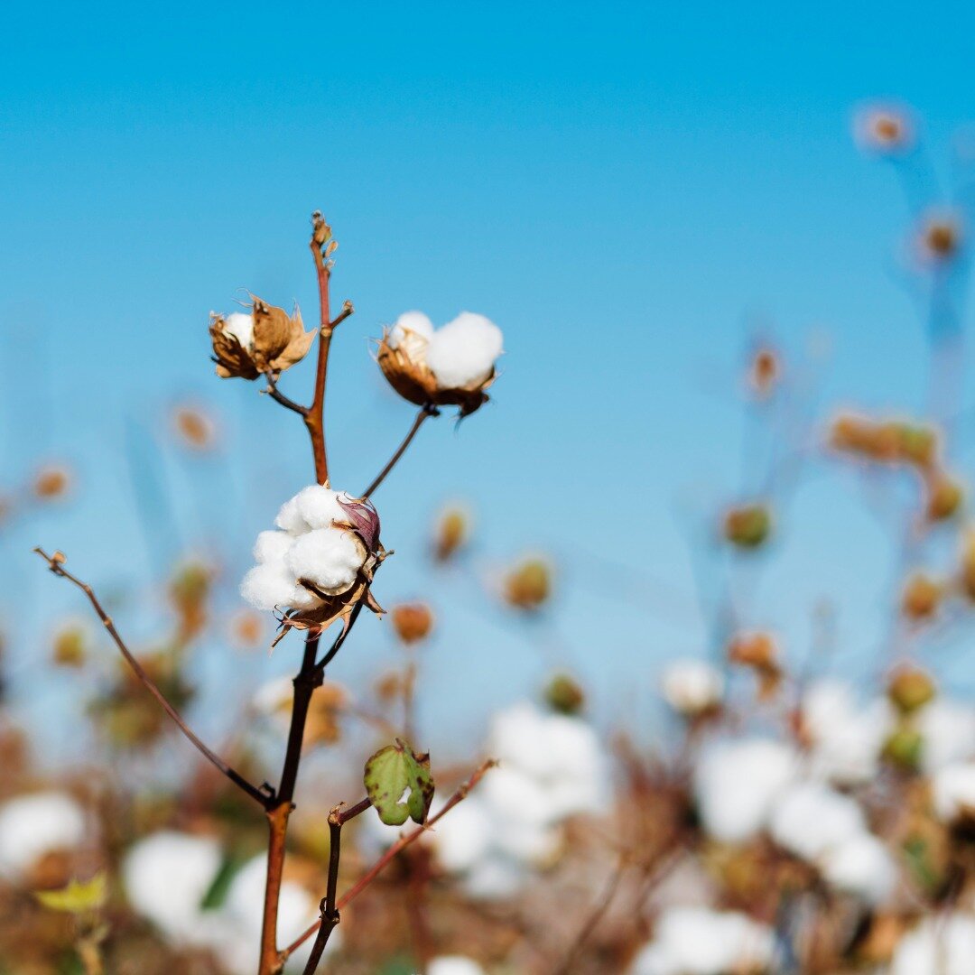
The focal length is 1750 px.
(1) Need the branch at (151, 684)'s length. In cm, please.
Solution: 13.1 centimeters
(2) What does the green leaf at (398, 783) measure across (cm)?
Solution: 3.0 centimeters
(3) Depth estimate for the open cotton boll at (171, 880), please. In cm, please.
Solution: 129.6 centimeters
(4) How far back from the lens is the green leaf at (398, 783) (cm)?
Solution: 64.5 centimeters
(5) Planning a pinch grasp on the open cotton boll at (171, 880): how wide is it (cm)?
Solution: 6.7 centimeters
